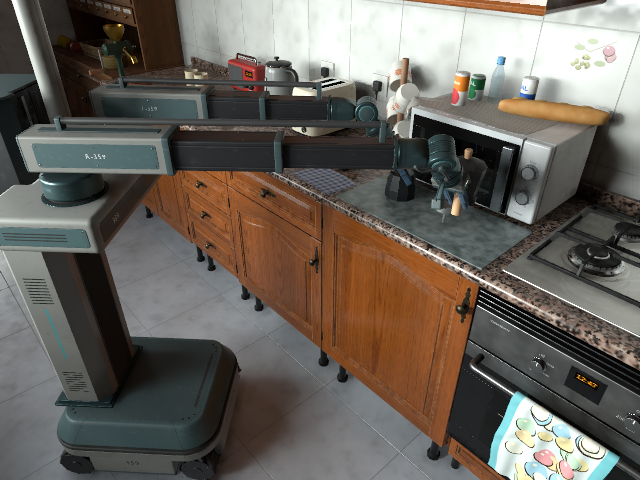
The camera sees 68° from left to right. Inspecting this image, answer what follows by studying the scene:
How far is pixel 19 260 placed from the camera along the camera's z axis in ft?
4.25

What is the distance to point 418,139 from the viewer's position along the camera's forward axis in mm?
1023

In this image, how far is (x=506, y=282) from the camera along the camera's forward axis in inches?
45.21

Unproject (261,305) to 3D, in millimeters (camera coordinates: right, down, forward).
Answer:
(-297, 332, 2408)

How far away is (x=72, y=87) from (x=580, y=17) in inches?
138.67

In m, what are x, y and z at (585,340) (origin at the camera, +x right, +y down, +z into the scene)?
(0.569, 0.216, 1.018)

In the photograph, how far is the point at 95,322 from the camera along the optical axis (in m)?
1.50

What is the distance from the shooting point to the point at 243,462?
67.69 inches

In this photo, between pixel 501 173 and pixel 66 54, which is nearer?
pixel 501 173

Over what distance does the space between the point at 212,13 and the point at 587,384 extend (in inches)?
102.18

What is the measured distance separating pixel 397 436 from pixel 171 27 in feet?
8.87

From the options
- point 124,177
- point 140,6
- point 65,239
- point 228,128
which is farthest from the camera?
point 140,6

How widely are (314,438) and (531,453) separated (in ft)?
2.83

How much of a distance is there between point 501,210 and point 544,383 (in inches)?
19.74

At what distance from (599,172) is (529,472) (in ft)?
2.93

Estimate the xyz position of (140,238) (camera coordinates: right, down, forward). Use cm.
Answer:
(-112.7, -0.9, 298.2)

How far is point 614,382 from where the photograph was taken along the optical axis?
1.01 m

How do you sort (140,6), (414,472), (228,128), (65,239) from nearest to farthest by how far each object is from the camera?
(65,239) < (414,472) < (228,128) < (140,6)

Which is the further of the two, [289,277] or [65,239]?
[289,277]

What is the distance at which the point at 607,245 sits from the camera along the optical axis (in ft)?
4.11

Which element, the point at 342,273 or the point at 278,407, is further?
the point at 278,407

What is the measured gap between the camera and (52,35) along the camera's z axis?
3694 mm

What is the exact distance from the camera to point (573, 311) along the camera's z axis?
3.478ft
